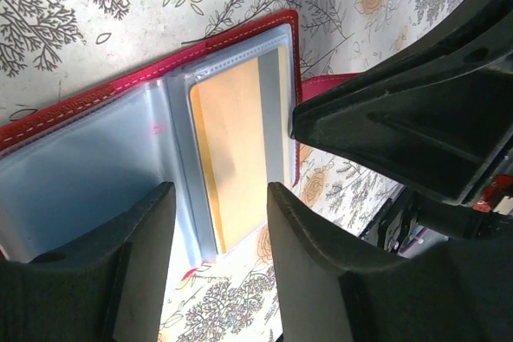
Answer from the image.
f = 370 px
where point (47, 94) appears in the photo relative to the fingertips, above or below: Above.
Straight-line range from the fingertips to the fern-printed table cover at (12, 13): 3.6 inches.
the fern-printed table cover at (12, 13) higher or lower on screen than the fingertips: Higher.
